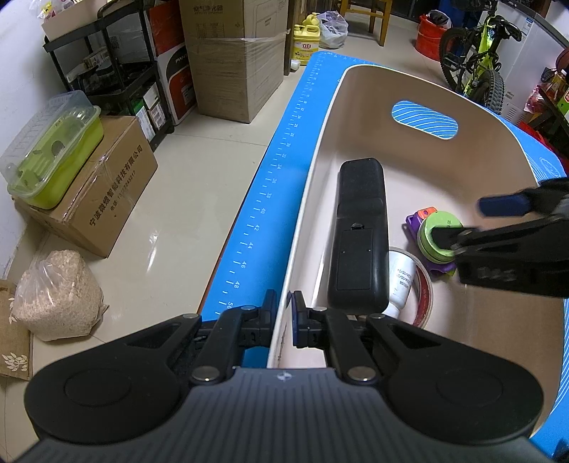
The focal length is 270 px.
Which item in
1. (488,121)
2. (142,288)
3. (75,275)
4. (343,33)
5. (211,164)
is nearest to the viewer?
(488,121)

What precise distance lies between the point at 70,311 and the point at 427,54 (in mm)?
2554

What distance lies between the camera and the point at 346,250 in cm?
20.5

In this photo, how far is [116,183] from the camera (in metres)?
0.668

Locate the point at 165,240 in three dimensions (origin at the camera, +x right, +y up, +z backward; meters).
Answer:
(-0.363, -0.024, -0.749)

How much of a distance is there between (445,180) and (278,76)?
1.049m

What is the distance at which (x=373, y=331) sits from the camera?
8.1 cm

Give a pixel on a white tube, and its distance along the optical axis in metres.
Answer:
(399, 281), 0.200 metres

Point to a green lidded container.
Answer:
(53, 156)

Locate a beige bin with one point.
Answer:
(320,156)

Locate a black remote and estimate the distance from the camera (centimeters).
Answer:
[359, 232], 21.5 centimeters

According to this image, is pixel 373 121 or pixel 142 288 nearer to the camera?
pixel 373 121

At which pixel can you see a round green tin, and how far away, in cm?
(431,247), 21.4 cm

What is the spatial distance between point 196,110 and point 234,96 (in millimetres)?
240

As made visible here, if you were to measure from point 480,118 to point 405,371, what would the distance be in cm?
29.1

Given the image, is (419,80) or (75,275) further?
(75,275)

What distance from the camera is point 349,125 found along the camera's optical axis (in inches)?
10.60

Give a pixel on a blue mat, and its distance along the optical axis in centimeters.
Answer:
(270,199), 27.5 centimeters

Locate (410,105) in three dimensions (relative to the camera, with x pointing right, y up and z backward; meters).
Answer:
(0.217, 0.220, -0.385)

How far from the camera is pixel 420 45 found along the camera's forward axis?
152.3 cm

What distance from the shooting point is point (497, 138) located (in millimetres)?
208

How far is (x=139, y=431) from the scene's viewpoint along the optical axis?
0.033 m

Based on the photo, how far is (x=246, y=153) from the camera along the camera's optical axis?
3.032 feet
